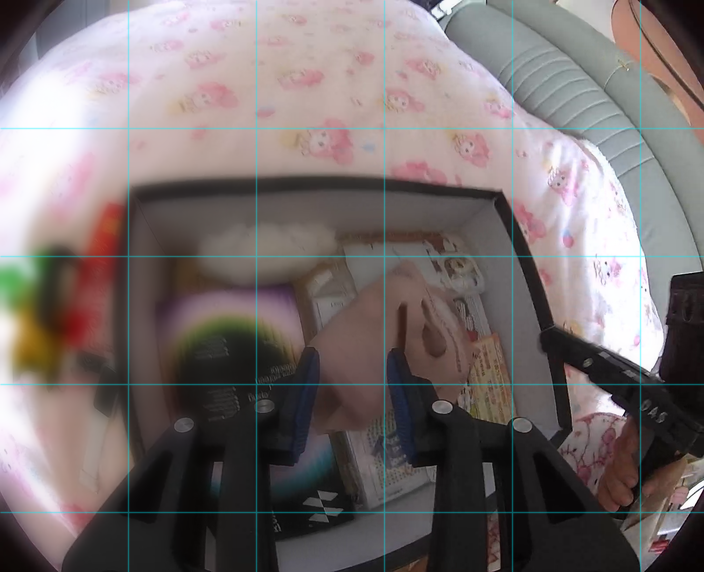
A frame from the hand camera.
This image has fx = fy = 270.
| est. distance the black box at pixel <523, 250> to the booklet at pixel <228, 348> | 232 mm |
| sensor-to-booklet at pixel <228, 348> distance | 145 mm |
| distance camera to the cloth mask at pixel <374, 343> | 146 mm |
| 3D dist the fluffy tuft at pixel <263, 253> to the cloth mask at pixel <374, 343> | 88 mm |
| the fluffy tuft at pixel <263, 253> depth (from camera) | 165 mm |
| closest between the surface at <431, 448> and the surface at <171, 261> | The surface at <431, 448> |
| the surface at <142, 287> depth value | 126 mm |
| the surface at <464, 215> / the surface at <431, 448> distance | 215 mm |
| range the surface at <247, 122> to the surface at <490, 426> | 334 mm |
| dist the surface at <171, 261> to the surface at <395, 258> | 176 mm |
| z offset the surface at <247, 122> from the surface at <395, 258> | 40 mm |
